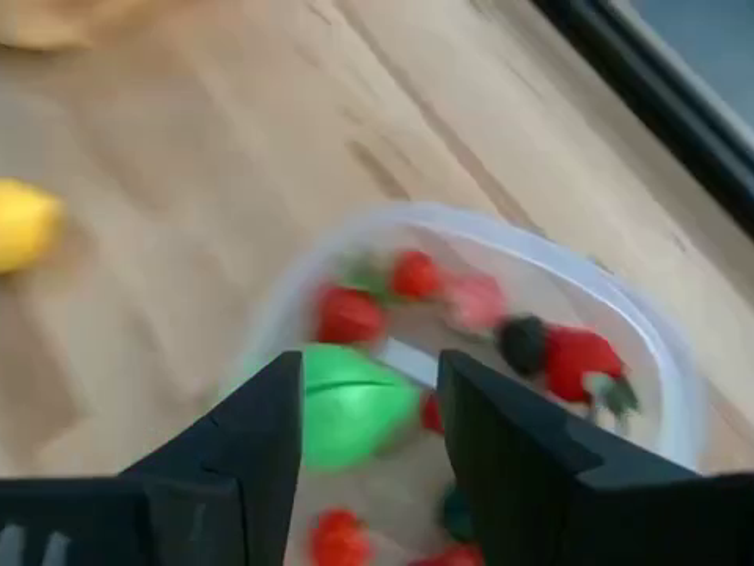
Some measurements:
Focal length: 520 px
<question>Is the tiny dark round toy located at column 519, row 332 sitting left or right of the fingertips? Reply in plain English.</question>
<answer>Should be right.</answer>
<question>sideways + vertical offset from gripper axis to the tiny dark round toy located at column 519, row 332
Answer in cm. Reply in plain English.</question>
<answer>Shift 7.1 cm to the right and 4.0 cm down.</answer>
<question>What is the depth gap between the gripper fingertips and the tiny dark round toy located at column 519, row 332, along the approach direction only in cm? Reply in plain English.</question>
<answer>Approximately 10.5 cm.</answer>
